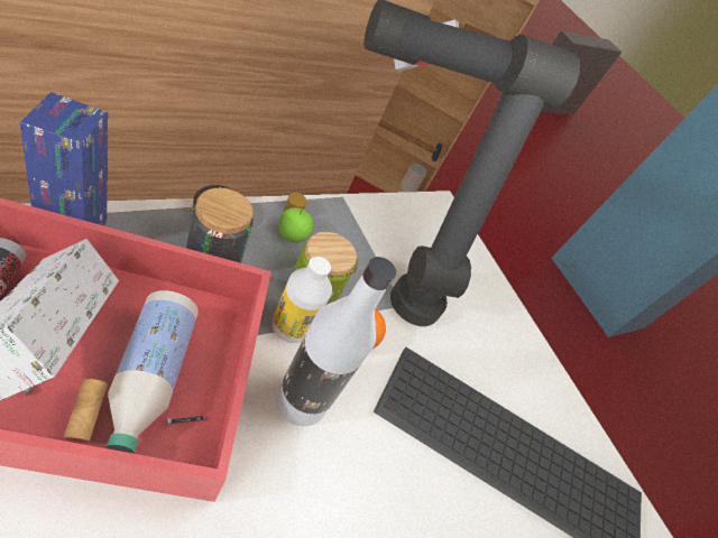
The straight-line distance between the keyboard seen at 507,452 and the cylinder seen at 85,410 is 22.6 inches.
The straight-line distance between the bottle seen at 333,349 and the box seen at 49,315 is 11.8 inches.
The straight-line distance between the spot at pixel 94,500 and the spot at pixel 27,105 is 31.7 inches.
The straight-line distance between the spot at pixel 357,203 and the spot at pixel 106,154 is 18.8 inches.
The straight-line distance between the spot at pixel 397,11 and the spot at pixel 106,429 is 26.7 inches.
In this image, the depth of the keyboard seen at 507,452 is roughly 31.1 inches.
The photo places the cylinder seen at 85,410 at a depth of 23.7 inches.
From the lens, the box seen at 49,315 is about 22.0 inches away.
